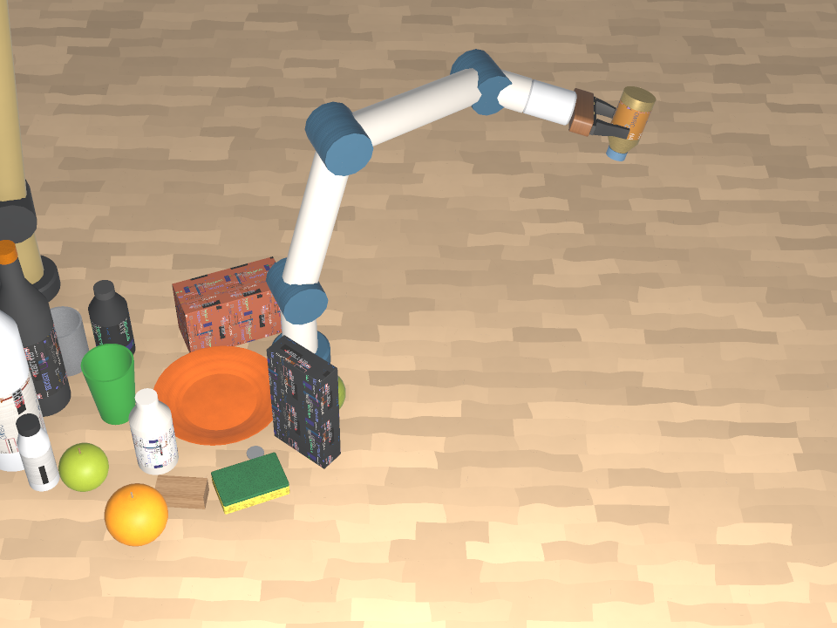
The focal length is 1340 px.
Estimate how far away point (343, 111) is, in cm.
176.8
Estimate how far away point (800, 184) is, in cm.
236.2
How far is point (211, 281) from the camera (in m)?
2.027
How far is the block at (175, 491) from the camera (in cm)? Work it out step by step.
Real size ~ 6.8 cm
Opposite edges: (158, 490), (207, 493)
Size in the image = sqrt((207 - 158)**2 + (493 - 490)**2) = 49 px
Distance from the camera = focal length * real size / size in the image = 1340 * 6.8 / 49 = 186.0 cm
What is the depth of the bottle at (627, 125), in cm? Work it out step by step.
Real size ~ 11.1 cm
Opposite edges: (614, 158), (642, 89)
Size in the image = sqrt((642 - 614)**2 + (158 - 89)**2) = 74 px
Distance from the camera = focal length * real size / size in the image = 1340 * 11.1 / 74 = 201.0 cm
